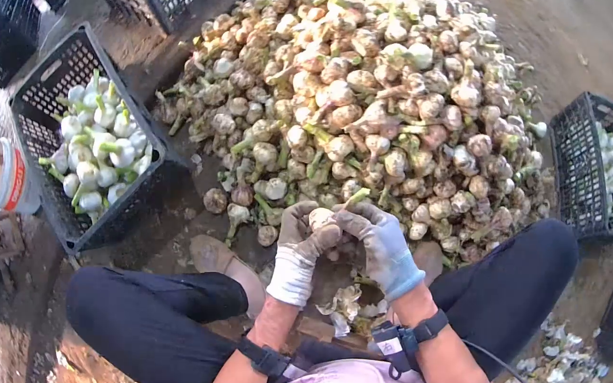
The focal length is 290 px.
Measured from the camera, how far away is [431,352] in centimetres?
30.0

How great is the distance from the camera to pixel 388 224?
0.38m

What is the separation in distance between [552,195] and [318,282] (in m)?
0.74

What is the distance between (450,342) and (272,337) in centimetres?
22.1

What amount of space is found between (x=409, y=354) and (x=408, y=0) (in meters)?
0.71

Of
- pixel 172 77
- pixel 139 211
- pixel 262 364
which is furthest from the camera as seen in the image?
pixel 172 77

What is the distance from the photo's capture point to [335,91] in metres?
0.52

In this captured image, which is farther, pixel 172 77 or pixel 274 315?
pixel 172 77

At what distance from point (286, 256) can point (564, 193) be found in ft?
2.81

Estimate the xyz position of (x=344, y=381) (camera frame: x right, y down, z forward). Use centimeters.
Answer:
(4.3, 24.5, 31.7)

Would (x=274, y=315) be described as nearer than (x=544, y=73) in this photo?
Yes

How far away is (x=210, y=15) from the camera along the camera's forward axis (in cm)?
73.7

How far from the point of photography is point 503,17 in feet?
2.69

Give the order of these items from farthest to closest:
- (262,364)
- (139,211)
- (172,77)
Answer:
(172,77) → (139,211) → (262,364)

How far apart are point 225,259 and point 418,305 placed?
41.7cm

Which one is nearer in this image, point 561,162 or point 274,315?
point 274,315

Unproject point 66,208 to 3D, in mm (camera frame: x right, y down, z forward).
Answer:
(-548, 53, 503)

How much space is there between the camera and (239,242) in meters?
0.67

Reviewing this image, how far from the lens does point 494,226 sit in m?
0.56

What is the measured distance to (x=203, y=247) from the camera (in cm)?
61.6

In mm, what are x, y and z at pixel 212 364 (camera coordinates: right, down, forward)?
(-128, 233, 331)

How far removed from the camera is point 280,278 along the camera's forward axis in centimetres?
36.5

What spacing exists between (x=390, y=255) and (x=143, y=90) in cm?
72.9
